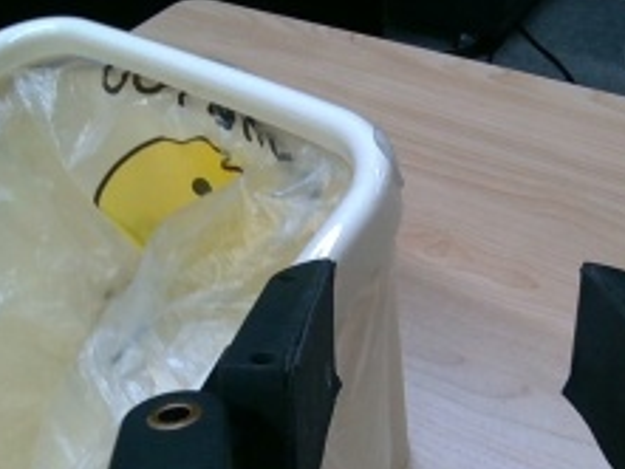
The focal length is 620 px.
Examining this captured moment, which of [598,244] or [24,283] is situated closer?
[24,283]

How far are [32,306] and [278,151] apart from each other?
0.107 meters

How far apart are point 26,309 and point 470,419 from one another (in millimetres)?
179

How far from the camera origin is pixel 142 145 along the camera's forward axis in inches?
8.71

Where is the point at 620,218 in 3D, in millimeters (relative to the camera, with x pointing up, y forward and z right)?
(9, 320, 171)

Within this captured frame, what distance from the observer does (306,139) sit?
0.577 ft

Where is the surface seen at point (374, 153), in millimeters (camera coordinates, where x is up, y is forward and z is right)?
(20, 153, 16)

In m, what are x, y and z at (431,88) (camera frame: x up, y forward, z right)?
(0.105, 0.442, 0.087)

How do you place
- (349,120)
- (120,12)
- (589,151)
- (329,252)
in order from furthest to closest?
1. (120,12)
2. (589,151)
3. (349,120)
4. (329,252)

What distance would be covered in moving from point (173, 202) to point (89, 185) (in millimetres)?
30

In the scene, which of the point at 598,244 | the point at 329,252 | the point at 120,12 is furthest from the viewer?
the point at 120,12

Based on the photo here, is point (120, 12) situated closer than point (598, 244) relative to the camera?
No

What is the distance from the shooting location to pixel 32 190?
23.7cm

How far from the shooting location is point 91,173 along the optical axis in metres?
0.228

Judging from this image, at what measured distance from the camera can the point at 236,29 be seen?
0.558 metres

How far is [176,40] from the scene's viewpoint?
56.1 cm

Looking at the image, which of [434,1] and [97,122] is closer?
[97,122]

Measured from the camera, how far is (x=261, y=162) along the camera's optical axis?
199mm

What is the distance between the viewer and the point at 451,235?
1.106 ft

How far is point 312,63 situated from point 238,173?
0.311 meters

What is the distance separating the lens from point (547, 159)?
1.200 feet

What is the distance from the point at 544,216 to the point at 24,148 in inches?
9.94

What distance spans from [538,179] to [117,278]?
241 mm
